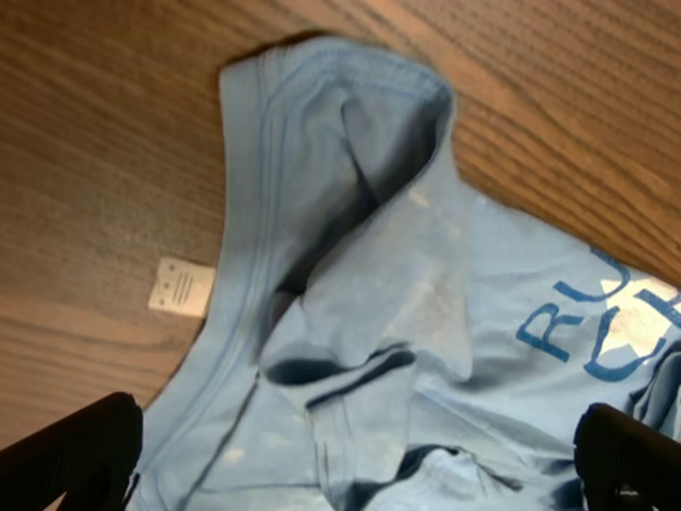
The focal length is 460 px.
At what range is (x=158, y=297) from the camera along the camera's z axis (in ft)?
0.65

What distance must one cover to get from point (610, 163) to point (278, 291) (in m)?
0.16

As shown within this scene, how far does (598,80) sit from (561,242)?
7.1 centimetres

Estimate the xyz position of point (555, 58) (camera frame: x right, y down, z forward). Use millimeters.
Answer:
(83, -76, 173)

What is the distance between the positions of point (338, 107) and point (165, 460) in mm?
197

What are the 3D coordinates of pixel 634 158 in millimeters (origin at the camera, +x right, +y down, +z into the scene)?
(132, -44, 199)

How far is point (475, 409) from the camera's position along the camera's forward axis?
245 mm

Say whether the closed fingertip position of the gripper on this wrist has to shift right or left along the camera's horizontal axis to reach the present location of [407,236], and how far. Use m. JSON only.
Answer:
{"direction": "right", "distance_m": 0.022}

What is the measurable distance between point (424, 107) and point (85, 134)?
118 millimetres

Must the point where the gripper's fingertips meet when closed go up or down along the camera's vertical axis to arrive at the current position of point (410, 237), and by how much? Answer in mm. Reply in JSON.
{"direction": "up", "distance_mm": 41}

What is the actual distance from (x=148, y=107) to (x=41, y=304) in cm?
9.5

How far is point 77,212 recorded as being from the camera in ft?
0.58

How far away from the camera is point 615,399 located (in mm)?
273

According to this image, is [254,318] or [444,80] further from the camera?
[254,318]

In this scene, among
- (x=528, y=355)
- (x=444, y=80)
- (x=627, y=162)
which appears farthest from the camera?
(x=528, y=355)

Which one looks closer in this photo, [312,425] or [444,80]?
[444,80]

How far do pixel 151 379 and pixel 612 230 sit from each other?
0.23 metres

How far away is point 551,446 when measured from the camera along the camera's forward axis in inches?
10.84

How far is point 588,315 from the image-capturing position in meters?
0.24

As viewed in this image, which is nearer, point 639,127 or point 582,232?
point 639,127

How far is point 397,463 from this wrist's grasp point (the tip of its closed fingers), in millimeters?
167

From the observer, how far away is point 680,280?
0.24 m

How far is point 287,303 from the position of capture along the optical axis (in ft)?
0.64

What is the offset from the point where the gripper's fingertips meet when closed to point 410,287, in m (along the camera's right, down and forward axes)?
(0.025, -0.021, 0.094)

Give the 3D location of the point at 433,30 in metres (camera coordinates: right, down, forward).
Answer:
(0.033, -0.080, 0.162)

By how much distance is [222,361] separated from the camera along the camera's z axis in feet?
0.71

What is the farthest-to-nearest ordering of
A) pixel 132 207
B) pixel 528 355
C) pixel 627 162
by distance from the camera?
pixel 528 355, pixel 627 162, pixel 132 207
